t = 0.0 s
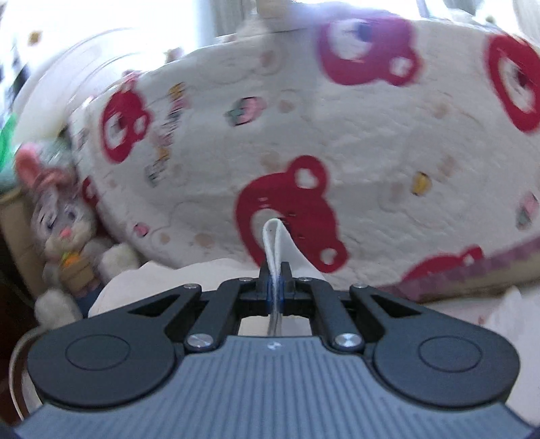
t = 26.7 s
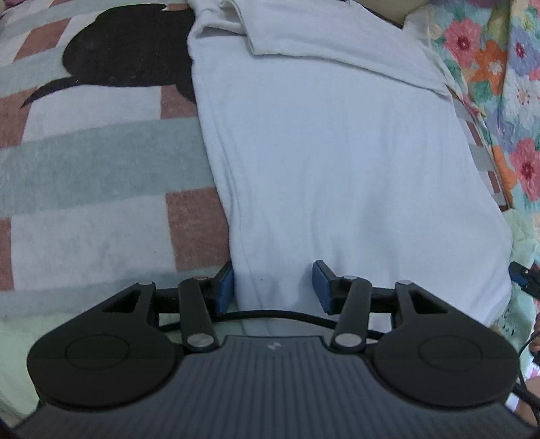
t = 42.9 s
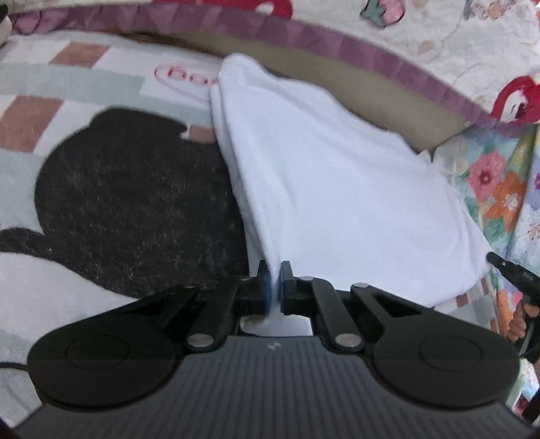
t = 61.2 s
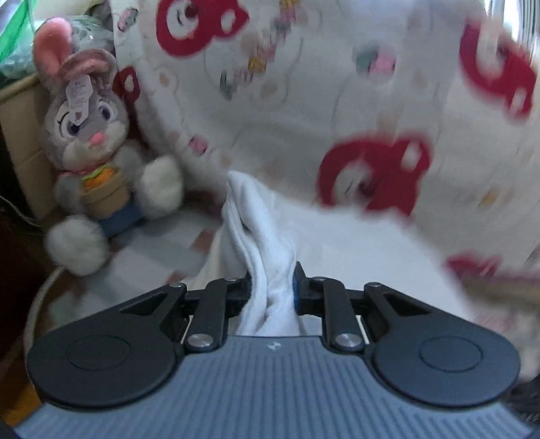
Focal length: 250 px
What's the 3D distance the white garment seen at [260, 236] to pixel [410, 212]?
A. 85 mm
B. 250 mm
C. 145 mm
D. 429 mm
D.
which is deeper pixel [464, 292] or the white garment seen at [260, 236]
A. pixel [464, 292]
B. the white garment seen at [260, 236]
A.
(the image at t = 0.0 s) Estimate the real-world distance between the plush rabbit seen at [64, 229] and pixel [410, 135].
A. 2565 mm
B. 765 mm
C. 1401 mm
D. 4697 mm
B.
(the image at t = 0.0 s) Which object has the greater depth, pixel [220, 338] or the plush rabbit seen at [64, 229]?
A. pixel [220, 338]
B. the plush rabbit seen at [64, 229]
B.
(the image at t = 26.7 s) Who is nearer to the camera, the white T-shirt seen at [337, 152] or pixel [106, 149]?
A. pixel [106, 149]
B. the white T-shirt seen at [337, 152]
A.
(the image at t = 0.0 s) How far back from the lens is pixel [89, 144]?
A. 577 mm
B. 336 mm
A.
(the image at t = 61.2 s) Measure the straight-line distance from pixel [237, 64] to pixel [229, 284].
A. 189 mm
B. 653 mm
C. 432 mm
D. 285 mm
C.
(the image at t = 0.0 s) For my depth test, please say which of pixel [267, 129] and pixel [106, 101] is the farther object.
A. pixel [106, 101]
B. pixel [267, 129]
A.
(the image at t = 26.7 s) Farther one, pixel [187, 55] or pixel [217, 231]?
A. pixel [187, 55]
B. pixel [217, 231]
A.
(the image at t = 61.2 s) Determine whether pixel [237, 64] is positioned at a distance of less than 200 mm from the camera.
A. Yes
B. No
B.
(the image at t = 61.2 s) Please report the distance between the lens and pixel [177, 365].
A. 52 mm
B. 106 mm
A.
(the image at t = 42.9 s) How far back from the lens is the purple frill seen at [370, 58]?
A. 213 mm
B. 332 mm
B.
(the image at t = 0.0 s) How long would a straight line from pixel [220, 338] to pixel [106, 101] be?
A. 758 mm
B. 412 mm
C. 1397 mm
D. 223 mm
A.
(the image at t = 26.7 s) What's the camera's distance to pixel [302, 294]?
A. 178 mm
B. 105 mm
A.
